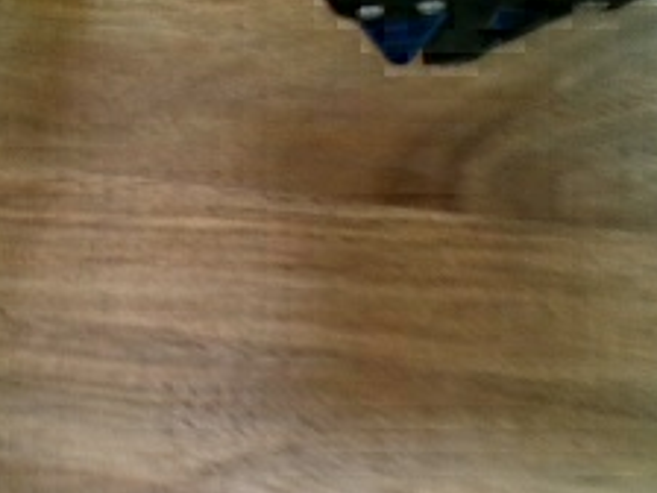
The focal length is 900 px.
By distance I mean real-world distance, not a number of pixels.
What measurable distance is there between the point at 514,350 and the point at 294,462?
0.07 meters

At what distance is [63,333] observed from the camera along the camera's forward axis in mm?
255

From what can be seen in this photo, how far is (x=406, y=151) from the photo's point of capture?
0.27m

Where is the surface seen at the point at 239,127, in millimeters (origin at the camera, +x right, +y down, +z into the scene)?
(-27, -36, 274)

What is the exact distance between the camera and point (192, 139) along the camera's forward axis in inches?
10.74

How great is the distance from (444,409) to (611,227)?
0.07 m

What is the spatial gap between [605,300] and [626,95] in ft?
0.21

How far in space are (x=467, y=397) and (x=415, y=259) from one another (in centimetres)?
4.1

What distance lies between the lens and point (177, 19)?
0.28m

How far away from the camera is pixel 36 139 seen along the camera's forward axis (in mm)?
274

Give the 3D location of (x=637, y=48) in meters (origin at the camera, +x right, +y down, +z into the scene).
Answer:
(0.090, -0.058, 0.279)

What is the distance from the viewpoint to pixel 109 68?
0.919ft

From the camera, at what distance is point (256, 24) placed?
0.930 feet

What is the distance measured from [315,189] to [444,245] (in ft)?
0.13

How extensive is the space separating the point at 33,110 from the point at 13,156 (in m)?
0.02

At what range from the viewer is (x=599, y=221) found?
263 mm

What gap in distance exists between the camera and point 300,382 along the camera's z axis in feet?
0.82

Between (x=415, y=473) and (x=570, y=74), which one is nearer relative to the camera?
(x=415, y=473)

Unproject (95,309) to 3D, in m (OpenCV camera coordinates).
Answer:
(-0.067, 0.018, 0.257)
